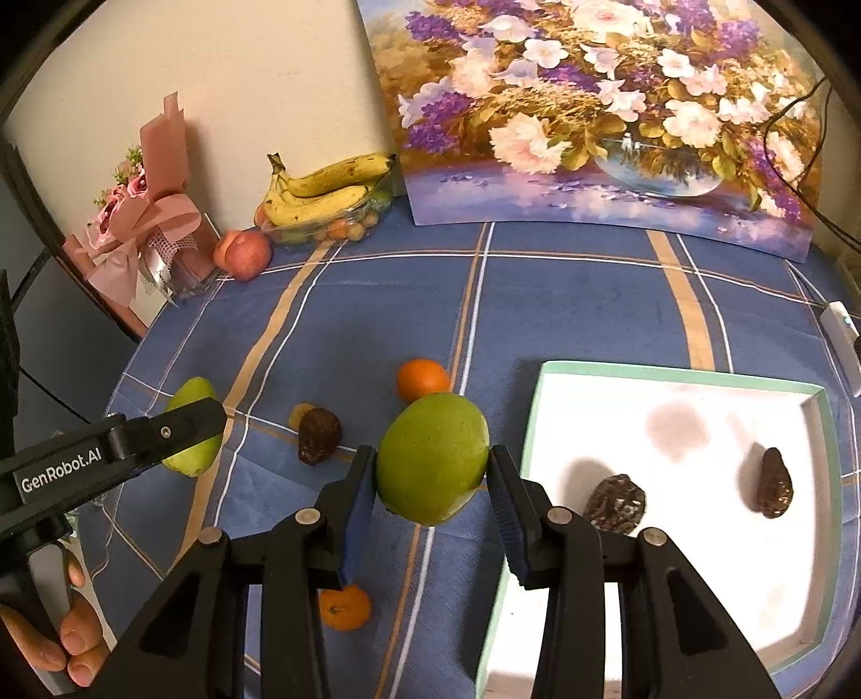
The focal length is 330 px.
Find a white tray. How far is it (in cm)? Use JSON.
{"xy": [544, 409], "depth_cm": 22.7}
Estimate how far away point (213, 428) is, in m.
0.130
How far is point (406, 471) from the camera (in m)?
0.095
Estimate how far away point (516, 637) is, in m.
0.147
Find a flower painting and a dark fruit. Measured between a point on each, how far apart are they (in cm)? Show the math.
Flower painting: at (592, 119), depth ≈ 23.9 cm
Dark fruit: at (319, 434), depth ≈ 23.6 cm
Difference in the image plane ≈ 40.3 cm
Depth difference = 23.9 − 23.6 = 0.3 cm
Straight-line distance = √(difference in the image plane² + depth difference²) = √(40.3² + 0.3²) = 40.3 cm
